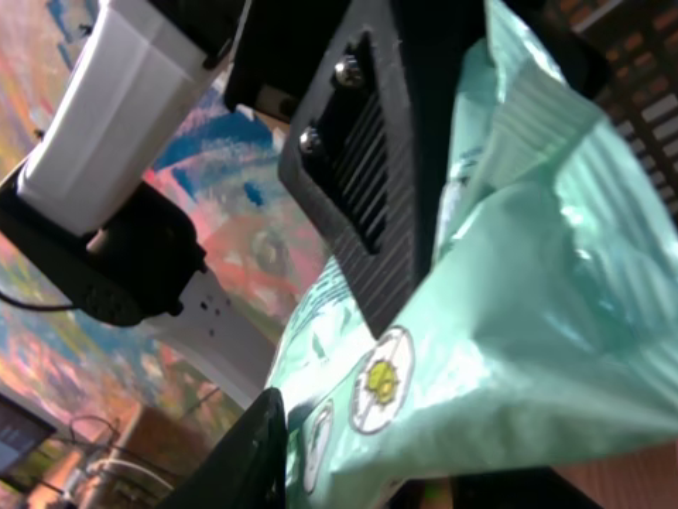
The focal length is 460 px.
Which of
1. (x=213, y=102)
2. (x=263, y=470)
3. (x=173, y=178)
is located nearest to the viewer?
(x=263, y=470)

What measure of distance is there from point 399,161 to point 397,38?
23 mm

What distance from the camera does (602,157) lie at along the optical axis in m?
0.05

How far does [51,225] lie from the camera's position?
30.4 cm

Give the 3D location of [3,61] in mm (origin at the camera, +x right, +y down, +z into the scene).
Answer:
(-678, -390, 938)

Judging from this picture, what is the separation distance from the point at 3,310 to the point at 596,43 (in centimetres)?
162.5

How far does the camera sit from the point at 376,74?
8.9 centimetres

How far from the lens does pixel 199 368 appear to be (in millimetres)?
401

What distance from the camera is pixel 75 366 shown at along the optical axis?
4.880 ft

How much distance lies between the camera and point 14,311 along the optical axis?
138.4cm

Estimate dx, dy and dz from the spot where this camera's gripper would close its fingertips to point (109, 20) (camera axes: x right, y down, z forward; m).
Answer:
(-0.107, -0.141, 0.115)

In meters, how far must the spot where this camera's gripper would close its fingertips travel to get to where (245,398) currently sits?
0.35

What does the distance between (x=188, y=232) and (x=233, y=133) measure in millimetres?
605

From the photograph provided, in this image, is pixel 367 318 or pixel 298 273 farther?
pixel 298 273

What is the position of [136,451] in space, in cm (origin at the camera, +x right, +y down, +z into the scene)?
(-61.3, 59.8, 140.2)

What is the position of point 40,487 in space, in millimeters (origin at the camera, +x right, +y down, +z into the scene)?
(-1070, 834, 1665)

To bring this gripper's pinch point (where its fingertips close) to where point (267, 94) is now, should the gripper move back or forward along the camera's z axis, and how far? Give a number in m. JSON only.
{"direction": "forward", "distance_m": 0.041}

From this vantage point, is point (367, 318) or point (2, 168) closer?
point (367, 318)

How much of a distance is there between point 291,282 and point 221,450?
3.532 ft

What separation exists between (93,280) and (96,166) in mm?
87

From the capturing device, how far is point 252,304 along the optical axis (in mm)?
1204

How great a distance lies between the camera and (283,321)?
48.08 inches

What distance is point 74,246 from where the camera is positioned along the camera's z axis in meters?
0.31

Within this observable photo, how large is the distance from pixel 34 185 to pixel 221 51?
160 millimetres

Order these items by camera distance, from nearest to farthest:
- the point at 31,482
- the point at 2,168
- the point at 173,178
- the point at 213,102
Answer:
1. the point at 213,102
2. the point at 173,178
3. the point at 2,168
4. the point at 31,482

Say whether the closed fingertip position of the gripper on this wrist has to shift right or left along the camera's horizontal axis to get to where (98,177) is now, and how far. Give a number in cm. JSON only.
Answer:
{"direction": "left", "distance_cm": 14.9}
